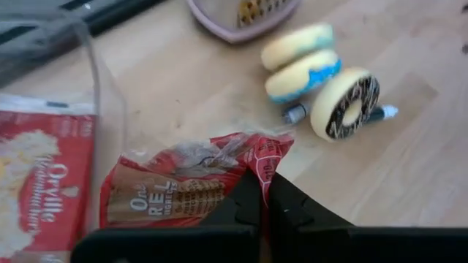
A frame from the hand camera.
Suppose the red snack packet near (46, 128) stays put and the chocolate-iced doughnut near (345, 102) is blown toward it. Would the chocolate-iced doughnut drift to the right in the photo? no
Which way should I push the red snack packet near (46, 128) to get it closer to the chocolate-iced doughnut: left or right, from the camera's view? right
